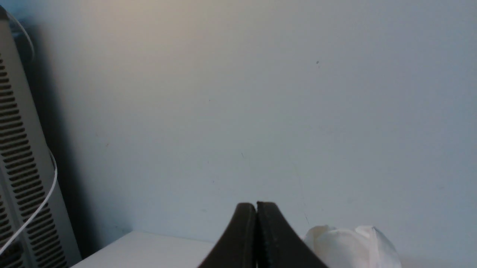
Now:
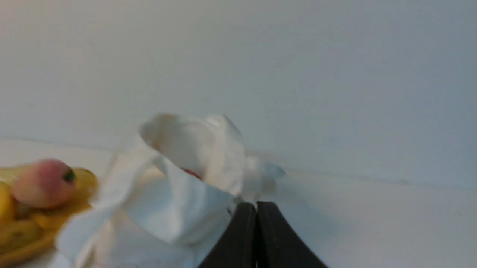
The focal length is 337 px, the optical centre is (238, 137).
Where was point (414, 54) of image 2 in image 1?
out of view
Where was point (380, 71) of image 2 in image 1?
out of view
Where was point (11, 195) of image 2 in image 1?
out of view
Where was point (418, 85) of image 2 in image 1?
out of view
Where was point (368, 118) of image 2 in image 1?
out of view
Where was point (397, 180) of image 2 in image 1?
out of view
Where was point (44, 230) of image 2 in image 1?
out of view
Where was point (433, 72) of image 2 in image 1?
out of view
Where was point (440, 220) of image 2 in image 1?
out of view
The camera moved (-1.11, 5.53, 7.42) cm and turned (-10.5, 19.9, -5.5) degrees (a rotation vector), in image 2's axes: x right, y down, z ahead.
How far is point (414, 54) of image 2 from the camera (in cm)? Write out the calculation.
In image 1: out of view, so can't triangulate
Estimated depth ≈ 50.1 cm
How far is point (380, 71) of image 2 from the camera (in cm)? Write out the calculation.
In image 1: out of view, so can't triangulate
Estimated depth ≈ 52.1 cm
